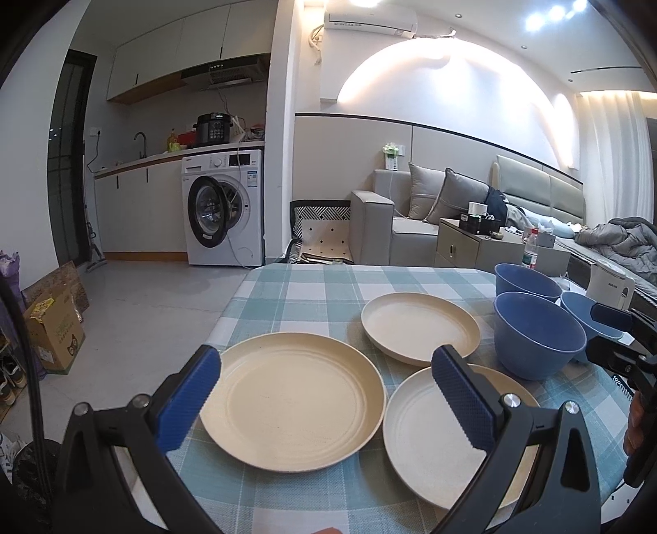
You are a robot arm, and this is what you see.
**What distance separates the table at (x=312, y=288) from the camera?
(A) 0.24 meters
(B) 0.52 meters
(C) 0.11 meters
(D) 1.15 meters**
(B) 0.52 meters

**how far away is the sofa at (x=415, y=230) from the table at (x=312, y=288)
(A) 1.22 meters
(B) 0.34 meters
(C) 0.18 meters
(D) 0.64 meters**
(A) 1.22 meters

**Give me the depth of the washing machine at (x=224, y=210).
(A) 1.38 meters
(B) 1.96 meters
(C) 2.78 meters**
(A) 1.38 meters

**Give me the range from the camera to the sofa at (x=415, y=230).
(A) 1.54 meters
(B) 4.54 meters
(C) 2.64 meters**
(A) 1.54 meters

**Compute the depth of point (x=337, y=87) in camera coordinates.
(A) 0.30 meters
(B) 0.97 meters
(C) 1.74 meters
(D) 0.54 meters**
(C) 1.74 meters

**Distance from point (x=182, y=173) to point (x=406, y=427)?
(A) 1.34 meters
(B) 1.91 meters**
(B) 1.91 meters

